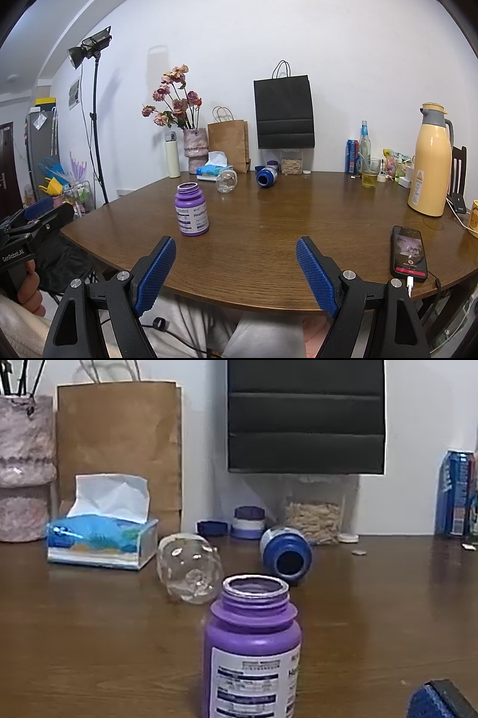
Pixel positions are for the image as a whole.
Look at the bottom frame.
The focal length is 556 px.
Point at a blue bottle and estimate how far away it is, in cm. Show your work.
Pixel: (286, 554)
Edges: (261, 542), (310, 565)
Span in pixels = sqrt((310 - 261)**2 + (565 - 542)**2) = 54 px
Physical span ~ 6.8 cm
Distance from the camera = focal length * physical span / span in pixels = 556 * 6.8 / 54 = 70.0 cm
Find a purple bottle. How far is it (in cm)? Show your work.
Pixel: (252, 660)
Edges: (203, 656), (300, 659)
Span in pixels = sqrt((300 - 203)**2 + (659 - 656)**2) = 97 px
Physical span ~ 6.0 cm
Distance from the camera = focal length * physical span / span in pixels = 556 * 6.0 / 97 = 34.4 cm
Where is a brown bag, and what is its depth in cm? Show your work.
Pixel: (119, 453)
Edges: (56, 434), (180, 434)
Span in pixels = 180 - 56 = 124 px
Physical span ~ 20.5 cm
Distance from the camera = focal length * physical span / span in pixels = 556 * 20.5 / 124 = 91.9 cm
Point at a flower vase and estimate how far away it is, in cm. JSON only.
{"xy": [15, 467], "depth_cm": 83.2}
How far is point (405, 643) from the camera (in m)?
0.480
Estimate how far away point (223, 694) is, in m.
0.330
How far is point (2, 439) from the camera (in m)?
0.823
